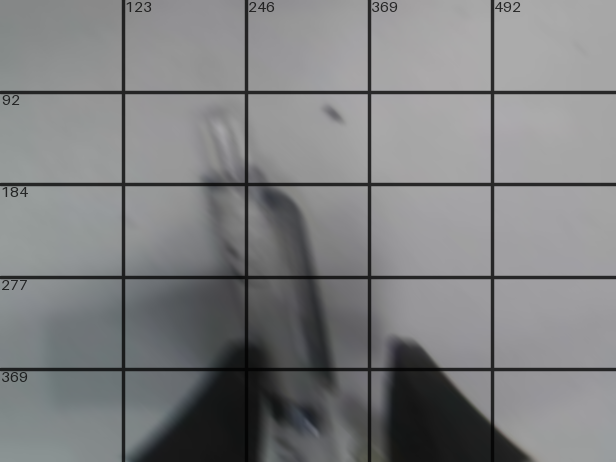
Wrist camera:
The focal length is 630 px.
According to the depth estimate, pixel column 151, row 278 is 12.1 centimetres from the camera.
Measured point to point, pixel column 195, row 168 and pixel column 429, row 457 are 6.4 centimetres apart.
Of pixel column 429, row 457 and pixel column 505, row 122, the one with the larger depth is pixel column 505, row 122.
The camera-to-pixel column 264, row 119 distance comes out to 11.5 centimetres.
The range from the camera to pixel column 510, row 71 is 11.7 centimetres.
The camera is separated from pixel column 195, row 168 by 11.6 centimetres.
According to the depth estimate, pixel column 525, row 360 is 13.5 centimetres from the camera.
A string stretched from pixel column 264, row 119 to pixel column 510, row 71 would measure 4.7 centimetres.
